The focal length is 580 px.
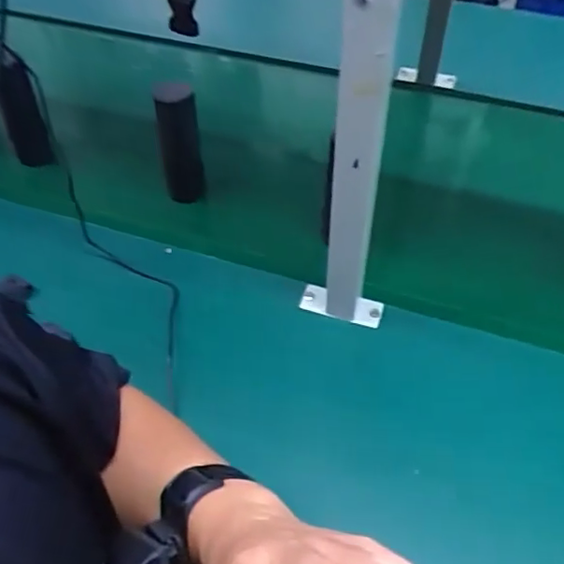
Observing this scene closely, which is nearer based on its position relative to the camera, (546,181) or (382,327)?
(382,327)

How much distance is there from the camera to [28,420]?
294 millimetres

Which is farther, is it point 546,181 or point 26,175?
point 546,181

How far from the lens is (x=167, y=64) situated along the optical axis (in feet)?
4.24

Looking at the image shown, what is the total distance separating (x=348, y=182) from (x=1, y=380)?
0.40 meters

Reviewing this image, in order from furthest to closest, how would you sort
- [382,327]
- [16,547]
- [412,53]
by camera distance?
[412,53]
[382,327]
[16,547]

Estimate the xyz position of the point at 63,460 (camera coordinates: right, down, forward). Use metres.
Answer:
(-0.119, 0.098, 0.316)

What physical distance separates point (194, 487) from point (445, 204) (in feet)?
2.00

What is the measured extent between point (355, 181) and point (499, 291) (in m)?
0.36

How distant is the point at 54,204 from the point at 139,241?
0.527ft

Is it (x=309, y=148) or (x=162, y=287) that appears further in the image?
(x=309, y=148)

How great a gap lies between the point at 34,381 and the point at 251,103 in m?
1.09

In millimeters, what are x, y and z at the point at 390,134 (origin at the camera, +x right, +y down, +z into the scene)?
(221, -299, 1179)

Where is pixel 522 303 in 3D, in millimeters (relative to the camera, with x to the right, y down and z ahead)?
(344, 30, 828)

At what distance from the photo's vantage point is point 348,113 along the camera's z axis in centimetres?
51.7

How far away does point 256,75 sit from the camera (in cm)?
124.9

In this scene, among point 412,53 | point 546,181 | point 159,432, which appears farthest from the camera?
point 412,53

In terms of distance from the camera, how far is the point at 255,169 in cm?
94.3

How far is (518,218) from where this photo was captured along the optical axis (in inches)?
32.06

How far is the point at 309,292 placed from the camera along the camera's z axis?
0.74 meters

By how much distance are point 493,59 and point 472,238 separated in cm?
75.8

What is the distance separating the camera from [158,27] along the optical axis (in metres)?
1.15

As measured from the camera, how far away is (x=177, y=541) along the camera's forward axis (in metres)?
0.35
